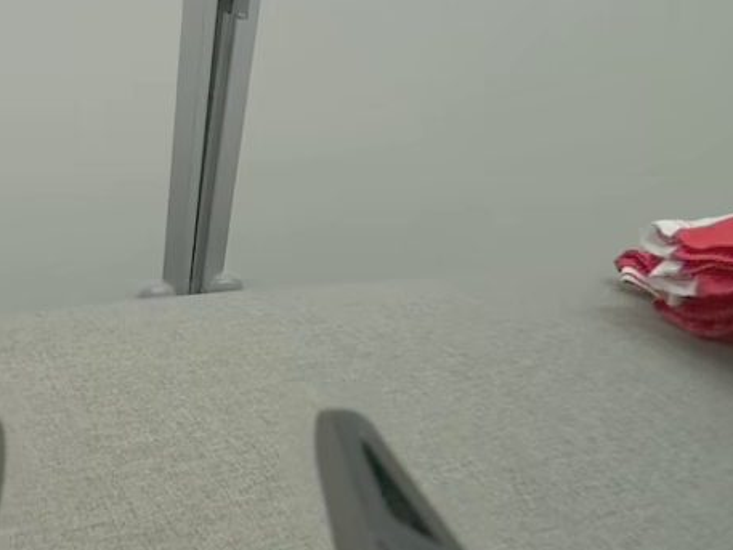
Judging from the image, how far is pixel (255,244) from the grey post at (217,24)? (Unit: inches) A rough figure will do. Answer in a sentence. A straight line from pixel (255,244) to the grey post at (217,24) would be 8 in long.
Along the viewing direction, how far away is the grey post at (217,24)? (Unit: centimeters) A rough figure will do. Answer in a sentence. Relative to the camera, the grey post at (217,24) sits at a depth of 65 cm.
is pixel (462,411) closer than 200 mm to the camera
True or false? false
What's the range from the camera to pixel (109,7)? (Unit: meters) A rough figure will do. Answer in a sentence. The depth of pixel (109,7) is 0.59 m.
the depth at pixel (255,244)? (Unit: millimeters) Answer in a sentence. Measured from the camera, pixel (255,244) is 770 mm away.
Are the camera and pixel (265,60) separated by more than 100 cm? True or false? false
